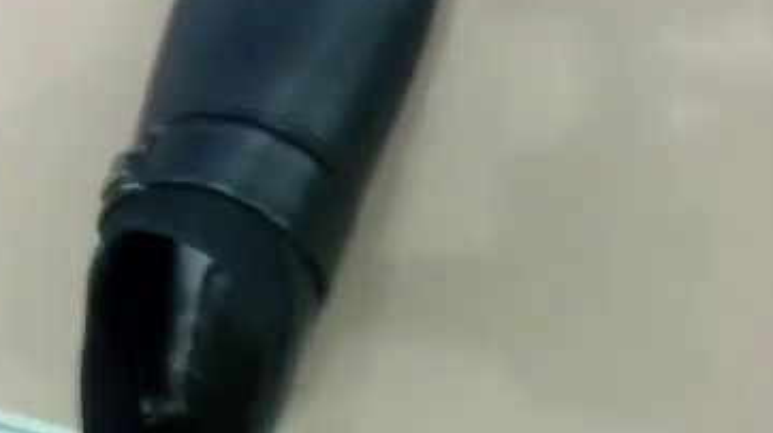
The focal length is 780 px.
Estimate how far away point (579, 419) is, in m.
0.303
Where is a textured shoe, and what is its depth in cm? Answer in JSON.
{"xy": [297, 26], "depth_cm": 21.8}
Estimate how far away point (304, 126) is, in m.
0.215
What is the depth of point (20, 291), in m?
0.345
